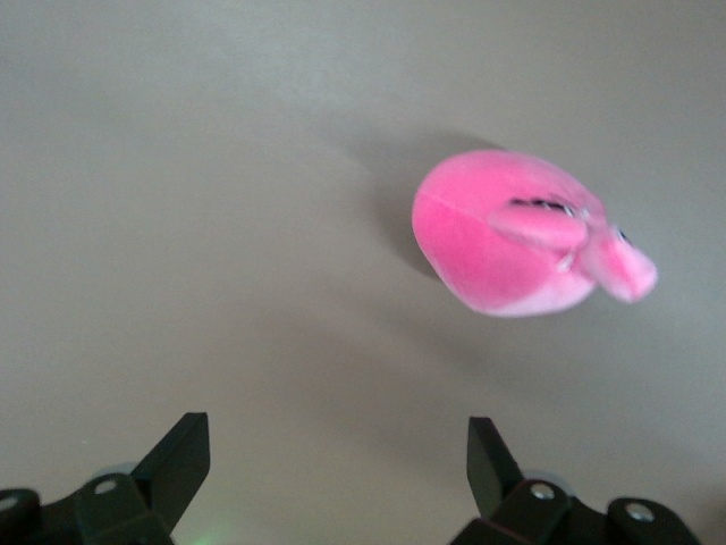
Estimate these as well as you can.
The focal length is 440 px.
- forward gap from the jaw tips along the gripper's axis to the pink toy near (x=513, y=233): 16 centimetres
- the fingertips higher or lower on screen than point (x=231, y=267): lower
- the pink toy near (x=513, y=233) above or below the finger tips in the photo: above
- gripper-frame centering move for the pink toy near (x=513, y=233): 12 centimetres right / 8 centimetres up
